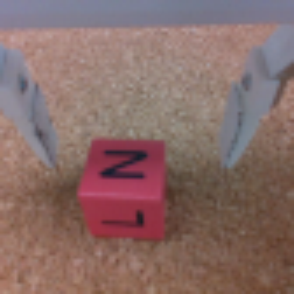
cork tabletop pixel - 159,54
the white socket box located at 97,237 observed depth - Not visible
